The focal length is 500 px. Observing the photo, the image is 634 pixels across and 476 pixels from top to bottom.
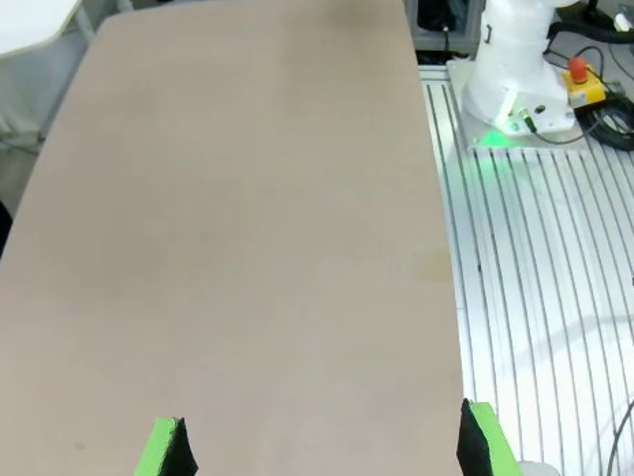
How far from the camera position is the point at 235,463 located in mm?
455

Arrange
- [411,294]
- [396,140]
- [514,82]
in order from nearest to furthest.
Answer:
[411,294] < [396,140] < [514,82]

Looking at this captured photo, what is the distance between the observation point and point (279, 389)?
1.627 feet

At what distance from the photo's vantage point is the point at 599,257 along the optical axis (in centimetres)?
71.7

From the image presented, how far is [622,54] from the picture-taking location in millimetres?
878

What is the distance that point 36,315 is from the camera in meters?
0.55

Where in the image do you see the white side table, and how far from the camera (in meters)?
[2, 4], 1.100 meters

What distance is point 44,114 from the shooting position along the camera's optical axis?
202.1 centimetres

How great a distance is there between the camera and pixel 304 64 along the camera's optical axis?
77.4 centimetres

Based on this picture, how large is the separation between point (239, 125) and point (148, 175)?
151mm

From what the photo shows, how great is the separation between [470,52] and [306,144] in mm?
1831

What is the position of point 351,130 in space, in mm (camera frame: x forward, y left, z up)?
(688, -50, 151)

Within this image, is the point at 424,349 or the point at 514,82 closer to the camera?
the point at 424,349

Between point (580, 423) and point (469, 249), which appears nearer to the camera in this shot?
point (580, 423)

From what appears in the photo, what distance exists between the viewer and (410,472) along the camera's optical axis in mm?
443

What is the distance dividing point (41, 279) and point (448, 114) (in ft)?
2.43

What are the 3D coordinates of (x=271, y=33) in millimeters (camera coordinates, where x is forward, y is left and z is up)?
(830, 76, 364)

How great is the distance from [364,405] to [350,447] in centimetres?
4.6
